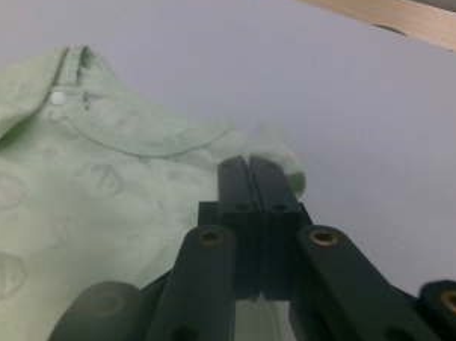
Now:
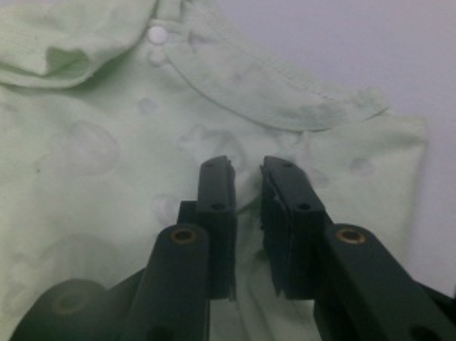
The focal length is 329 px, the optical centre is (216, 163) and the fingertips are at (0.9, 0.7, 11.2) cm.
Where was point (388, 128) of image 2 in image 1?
[232, 144]
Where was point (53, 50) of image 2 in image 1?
out of view
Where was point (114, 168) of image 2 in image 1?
[22, 202]
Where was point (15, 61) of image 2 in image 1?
out of view
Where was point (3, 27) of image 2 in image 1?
out of view
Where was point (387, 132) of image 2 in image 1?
[231, 147]
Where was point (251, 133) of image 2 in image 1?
[127, 163]
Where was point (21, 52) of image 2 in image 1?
out of view
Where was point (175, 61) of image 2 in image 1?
[71, 116]
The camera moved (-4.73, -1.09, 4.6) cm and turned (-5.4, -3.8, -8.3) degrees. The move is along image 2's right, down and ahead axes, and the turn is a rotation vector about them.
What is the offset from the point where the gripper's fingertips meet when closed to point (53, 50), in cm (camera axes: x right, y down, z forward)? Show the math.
Match in image 1: out of view, so can't triangulate
Estimated depth ≈ 12.3 cm
Right of the camera = (x − centre x) × depth ÷ focal length = (53 − 216) × 12.3 ÷ 329 = -6.1 cm
Down from the camera = (y − centre y) × depth ÷ focal length = (50 − 163) × 12.3 ÷ 329 = -4.2 cm
Offset = (right, down, depth) − fingertips = (-6.1, -4.2, 12.3) − (0.9, 0.7, 11.2) = (-7.0, -4.9, 1.1) cm
Between the fingers? no
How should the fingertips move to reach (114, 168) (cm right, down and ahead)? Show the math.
Match in image 1: (22, 202)
Lens distortion: small
Corrected for the turn = (22, 202) rotated by (5.4, 3.8, 8.3) degrees = (50, 144)
Shift in x = 50 − 114 = -64 px
Pixels from centre = 50 − 216 = -166 px
Depth = (focal length × move right − pixels from centre × move ahead) ÷ shift = (329 × (-4.73) − (-166) × 4.6) ÷ (-64) = (-1556.17 − (-763.6)) ÷ (-64) = -792.57 ÷ (-64) = 12.4 cm
Right of the camera = (x − centre x) × depth ÷ focal length = (114 − 216) × 12.4 ÷ 329 = -3.8 cm
Down from the camera = (y − centre y) × depth ÷ focal length = (168 − 163) × 12.4 ÷ 329 = 0.2 cm
Offset = (right, down, depth) − fingertips = (-3.8, 0.2, 12.4) − (0.9, 0.7, 11.2) = (-4.7, -0.5, 1.2) cm
Between the fingers? maybe
